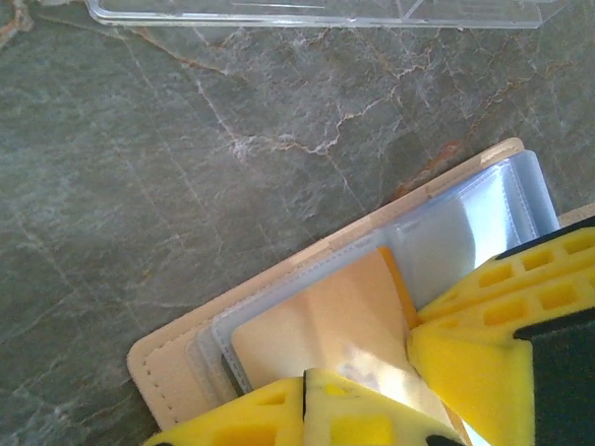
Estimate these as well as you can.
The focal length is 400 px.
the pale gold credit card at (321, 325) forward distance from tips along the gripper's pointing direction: 2 cm.
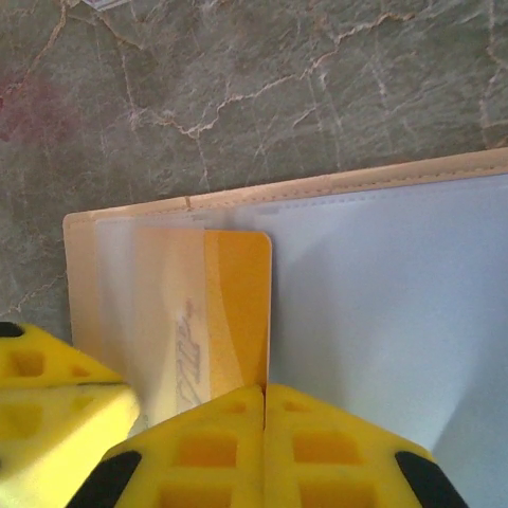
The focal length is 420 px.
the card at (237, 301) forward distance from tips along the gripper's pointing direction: 2 cm.
